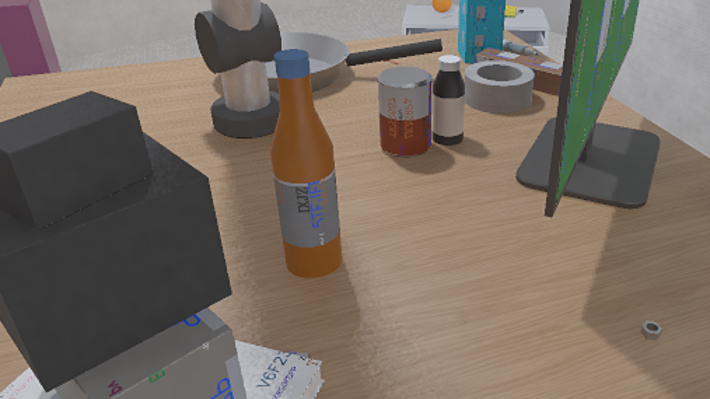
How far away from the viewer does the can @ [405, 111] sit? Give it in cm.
Its depth is about 83.1 centimeters.
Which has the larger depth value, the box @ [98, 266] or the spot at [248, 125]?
I'd go with the spot at [248, 125].
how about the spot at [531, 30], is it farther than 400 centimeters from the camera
No.
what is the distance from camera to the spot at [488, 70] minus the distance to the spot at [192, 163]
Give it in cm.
Estimated 14.9 centimeters.
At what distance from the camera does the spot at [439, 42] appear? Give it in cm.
107.0 centimeters or so.
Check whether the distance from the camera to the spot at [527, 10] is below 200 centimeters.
No.
